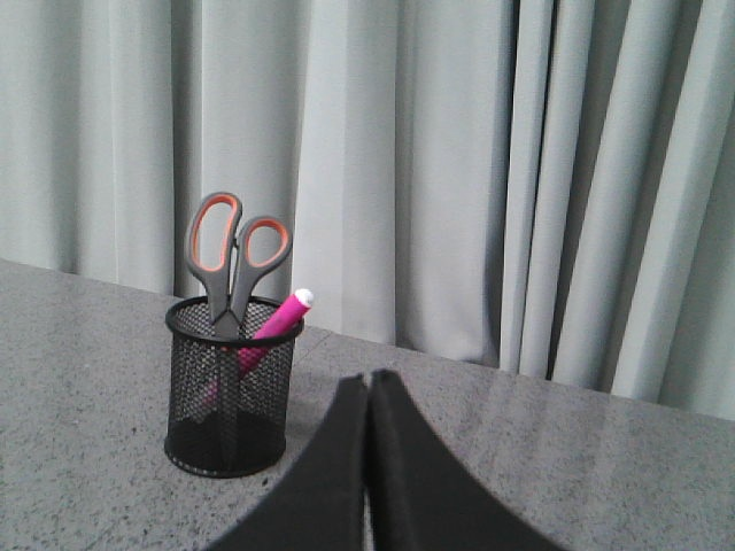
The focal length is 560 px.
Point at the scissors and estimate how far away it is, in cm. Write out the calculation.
Location: (227, 303)
Opposite edges: (186, 239), (255, 283)
Span in pixels = √((255 - 186)² + (283 - 239)²) = 82 px
Actual span ≈ 5.9 cm
Depth = focal length × actual span / span in pixels = 560 × 5.9 / 82 = 40.3 cm
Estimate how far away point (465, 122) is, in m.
0.58
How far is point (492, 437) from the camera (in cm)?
45.7
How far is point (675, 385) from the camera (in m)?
0.58
